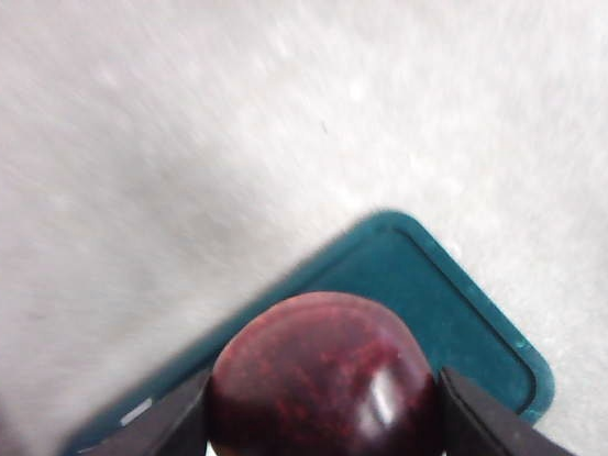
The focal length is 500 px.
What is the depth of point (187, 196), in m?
0.333
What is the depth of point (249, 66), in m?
0.371
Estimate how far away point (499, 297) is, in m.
0.331
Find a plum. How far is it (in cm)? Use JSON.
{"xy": [324, 423], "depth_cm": 10.2}
